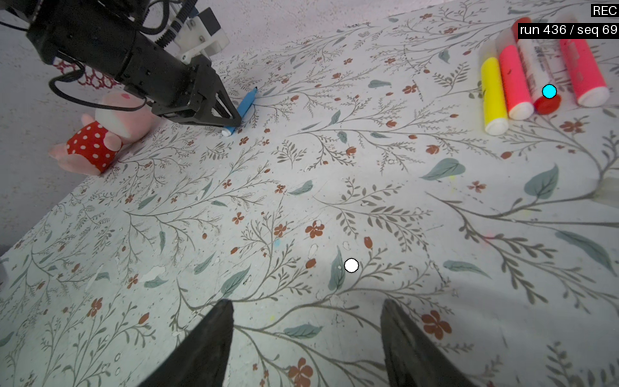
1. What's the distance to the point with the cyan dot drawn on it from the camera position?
176mm
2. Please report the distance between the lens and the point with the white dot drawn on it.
166mm
